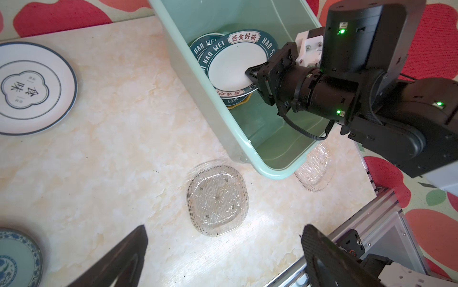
The gripper tips — how far from the lettered plate near (232, 72), in centimetres?

32.5 cm

Compute the lateral displacement of the mint bin near (272, 174) from the center of the fingertips. In centimetres, please.

right by 7.1 cm

Please estimate how far the mint bin near (272, 174) lies ahead of the gripper tips along its pointing axis. In centimetres, please.

12.5 cm

